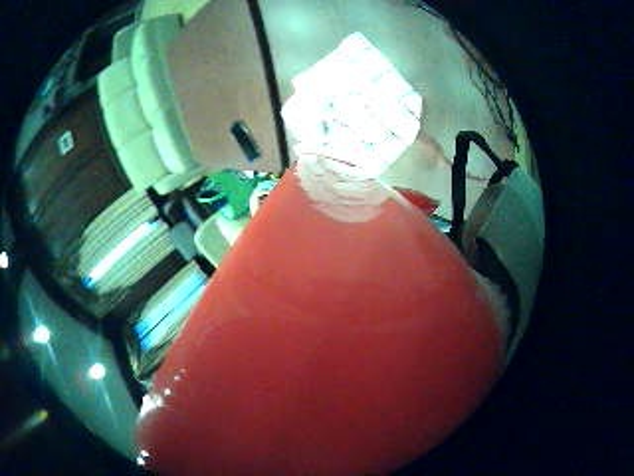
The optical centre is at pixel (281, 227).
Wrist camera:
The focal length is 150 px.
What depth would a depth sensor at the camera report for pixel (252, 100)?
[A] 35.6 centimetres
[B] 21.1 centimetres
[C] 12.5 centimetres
A

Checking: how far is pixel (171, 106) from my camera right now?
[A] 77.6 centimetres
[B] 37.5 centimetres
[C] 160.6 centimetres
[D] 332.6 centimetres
A

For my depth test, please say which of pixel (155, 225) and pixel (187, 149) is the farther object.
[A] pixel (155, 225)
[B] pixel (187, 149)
A

